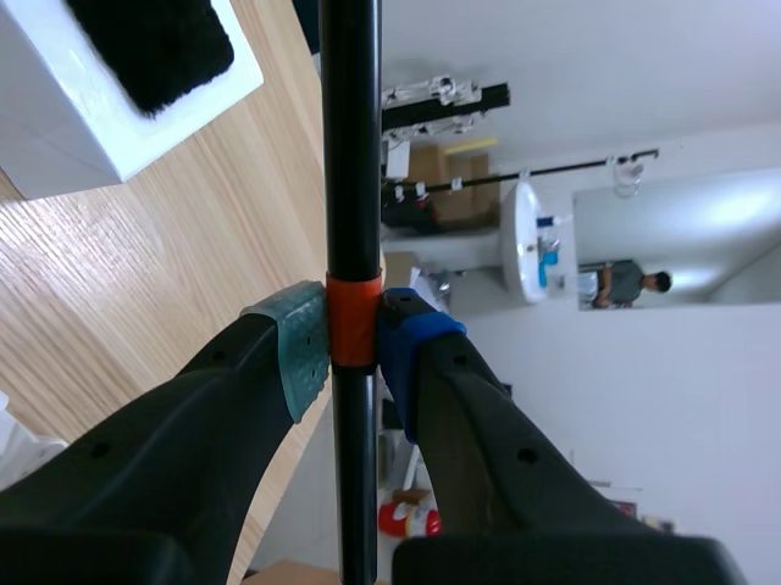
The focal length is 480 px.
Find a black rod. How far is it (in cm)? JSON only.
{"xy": [352, 146], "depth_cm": 9.4}
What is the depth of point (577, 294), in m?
2.23
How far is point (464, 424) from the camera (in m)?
0.07
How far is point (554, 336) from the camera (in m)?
2.24
